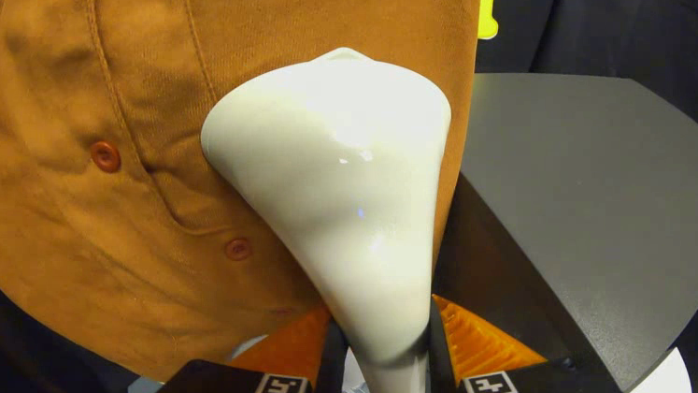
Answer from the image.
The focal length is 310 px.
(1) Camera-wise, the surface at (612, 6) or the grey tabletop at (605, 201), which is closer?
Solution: The grey tabletop at (605, 201).
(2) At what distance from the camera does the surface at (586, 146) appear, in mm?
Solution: ~216 mm.
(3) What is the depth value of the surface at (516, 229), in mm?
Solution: ~157 mm.
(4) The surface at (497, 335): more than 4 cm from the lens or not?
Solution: Yes.
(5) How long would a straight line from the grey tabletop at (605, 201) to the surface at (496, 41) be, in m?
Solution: ~0.703 m.
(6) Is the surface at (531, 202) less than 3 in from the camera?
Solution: No.
